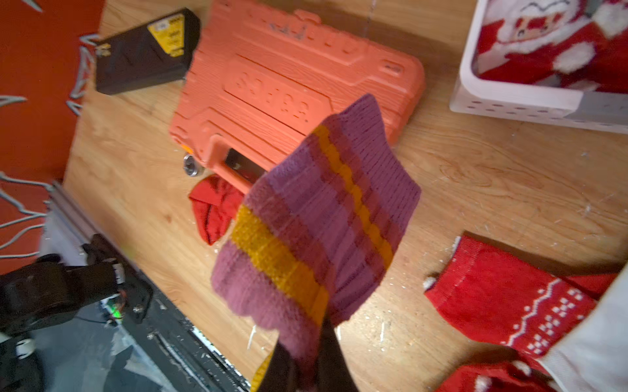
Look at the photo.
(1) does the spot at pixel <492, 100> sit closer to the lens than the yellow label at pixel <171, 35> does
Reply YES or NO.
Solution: YES
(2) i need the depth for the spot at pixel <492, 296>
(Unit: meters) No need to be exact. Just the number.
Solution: 0.20
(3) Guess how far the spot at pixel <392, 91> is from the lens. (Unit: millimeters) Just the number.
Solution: 193
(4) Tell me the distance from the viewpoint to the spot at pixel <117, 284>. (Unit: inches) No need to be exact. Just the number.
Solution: 16
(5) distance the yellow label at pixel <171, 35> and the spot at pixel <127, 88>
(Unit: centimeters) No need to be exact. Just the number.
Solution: 14
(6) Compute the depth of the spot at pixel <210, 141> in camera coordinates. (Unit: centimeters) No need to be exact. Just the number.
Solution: 27
